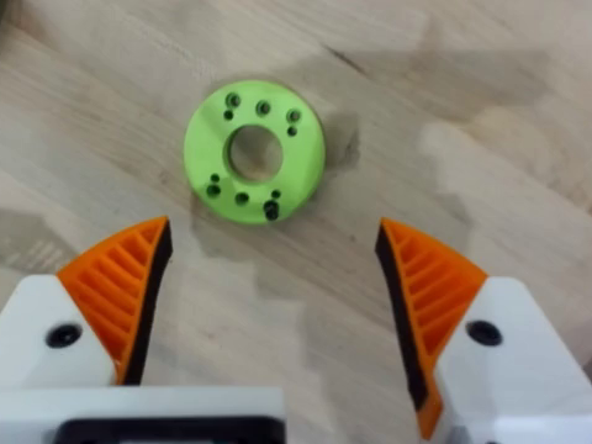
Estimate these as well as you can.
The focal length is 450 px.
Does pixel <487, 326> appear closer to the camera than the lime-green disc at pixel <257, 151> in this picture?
Yes
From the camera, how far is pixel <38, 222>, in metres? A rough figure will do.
I'd say 0.26 metres.
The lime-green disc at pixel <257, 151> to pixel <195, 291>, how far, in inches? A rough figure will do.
I'd say 4 inches.
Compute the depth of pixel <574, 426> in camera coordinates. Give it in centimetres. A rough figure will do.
Its depth is about 10 centimetres.
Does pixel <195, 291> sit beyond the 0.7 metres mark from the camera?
No
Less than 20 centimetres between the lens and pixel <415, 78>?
No
